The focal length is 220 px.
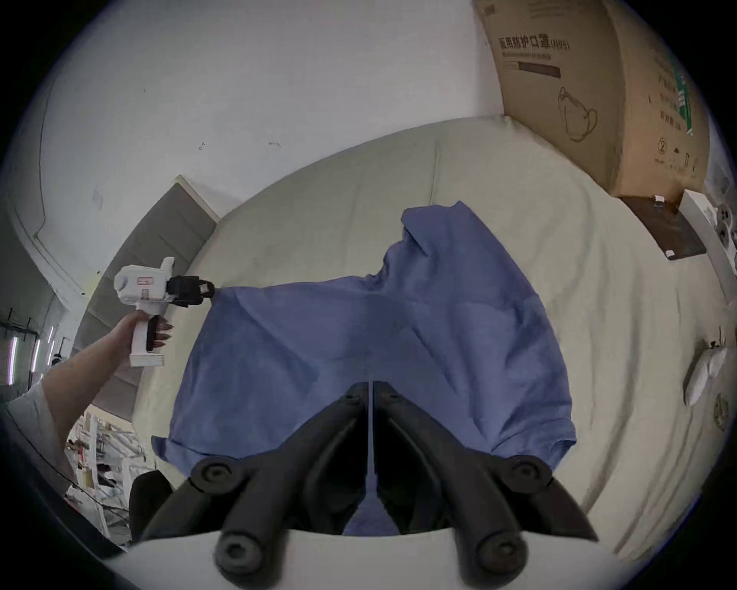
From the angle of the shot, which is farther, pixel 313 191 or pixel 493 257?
pixel 313 191

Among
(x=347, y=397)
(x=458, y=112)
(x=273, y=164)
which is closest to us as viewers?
(x=347, y=397)

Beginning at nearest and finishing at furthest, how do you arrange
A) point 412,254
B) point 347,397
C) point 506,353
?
point 347,397, point 506,353, point 412,254

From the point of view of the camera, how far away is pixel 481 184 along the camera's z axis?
326mm

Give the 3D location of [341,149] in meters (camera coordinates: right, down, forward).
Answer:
(-0.112, -0.593, 0.760)

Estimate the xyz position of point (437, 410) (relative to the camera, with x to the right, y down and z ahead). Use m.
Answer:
(0.062, 0.103, 0.173)

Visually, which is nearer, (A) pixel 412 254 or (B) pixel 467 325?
(B) pixel 467 325

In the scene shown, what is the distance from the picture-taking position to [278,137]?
27.51 inches

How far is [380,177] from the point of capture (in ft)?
1.527

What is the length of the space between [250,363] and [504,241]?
40.7 cm

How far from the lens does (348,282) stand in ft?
0.994

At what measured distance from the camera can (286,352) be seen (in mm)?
278

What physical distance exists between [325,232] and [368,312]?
22.6cm

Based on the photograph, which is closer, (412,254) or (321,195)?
(412,254)

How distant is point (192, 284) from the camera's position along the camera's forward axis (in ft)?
1.281

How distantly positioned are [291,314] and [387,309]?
14.6cm

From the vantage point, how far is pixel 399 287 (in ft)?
0.864

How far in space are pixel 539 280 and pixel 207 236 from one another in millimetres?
1338

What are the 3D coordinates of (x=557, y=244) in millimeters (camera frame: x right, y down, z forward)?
(251, -68, 213)

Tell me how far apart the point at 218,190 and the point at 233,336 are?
39.37 inches

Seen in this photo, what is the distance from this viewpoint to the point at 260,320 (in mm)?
331

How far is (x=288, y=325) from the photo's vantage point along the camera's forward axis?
299 mm

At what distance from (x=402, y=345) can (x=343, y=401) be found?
14.5 cm
